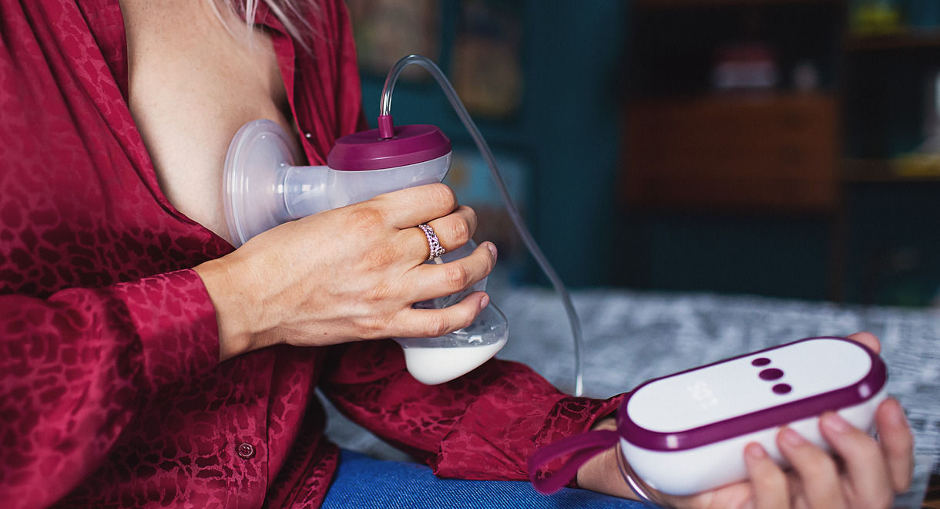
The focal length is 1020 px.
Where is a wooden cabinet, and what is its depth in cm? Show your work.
Location: (734, 152)
Endpoints: (625, 155), (837, 150)
Apparent span = √((837 − 625)² + (155 − 150)²) = 212 px
Physical span ≈ 46.9 cm
Distance from the camera = focal length × physical span / apparent span = 1020 × 46.9 / 212 = 225.7 cm
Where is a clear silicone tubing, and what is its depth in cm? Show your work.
Location: (500, 184)
Endpoints: (407, 58), (582, 393)
Apparent span = √((582 − 407)² + (393 − 58)²) = 378 px
Physical span ≈ 24.6 cm
Distance from the camera = focal length × physical span / apparent span = 1020 × 24.6 / 378 = 66.4 cm
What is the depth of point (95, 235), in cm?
51.4
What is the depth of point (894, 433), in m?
0.454
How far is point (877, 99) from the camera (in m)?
2.282
